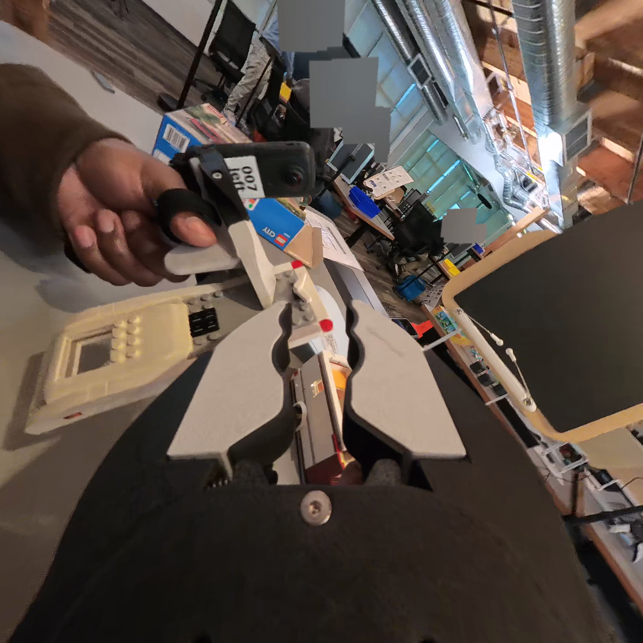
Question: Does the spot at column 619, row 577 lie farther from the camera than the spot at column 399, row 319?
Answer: No.

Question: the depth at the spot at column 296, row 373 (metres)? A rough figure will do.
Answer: Roughly 0.3 metres.

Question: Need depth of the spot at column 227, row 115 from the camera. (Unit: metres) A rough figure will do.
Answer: Roughly 3.4 metres.

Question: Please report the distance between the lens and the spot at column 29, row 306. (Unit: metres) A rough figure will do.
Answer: Roughly 0.2 metres.

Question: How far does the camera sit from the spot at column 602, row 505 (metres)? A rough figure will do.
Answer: Roughly 1.4 metres.

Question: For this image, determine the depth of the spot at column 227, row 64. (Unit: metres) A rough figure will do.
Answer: Roughly 3.3 metres.

